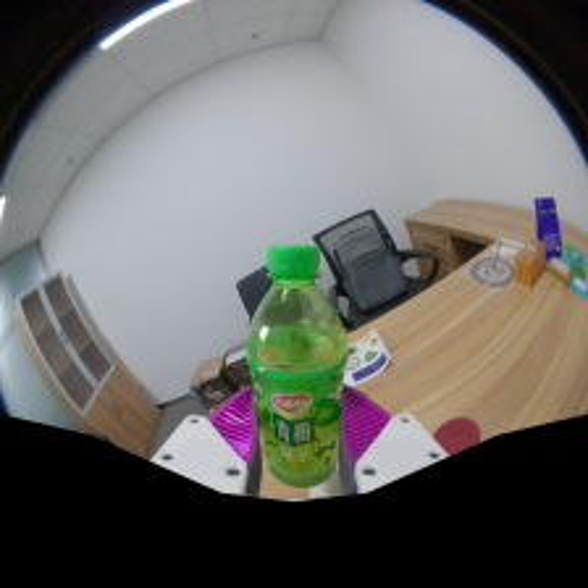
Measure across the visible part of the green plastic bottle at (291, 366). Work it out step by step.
Physical size ≈ 4.2 cm
Edges: (250, 366), (345, 366)
Size in the image = 345 − 250 = 95 px
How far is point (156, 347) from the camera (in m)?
1.749
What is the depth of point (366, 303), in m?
1.132
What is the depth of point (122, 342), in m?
1.697
